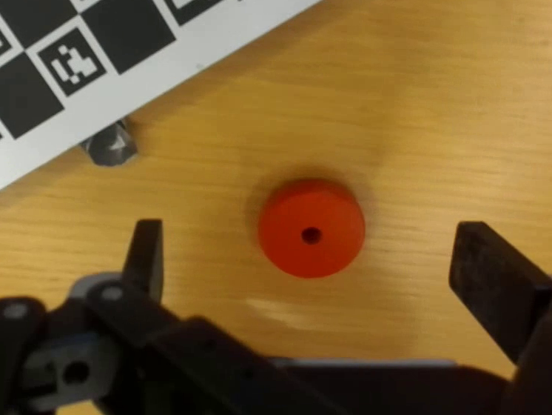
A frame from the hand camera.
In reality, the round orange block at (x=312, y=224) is 3.7 cm wide.
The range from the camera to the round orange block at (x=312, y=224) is 18.7 cm.
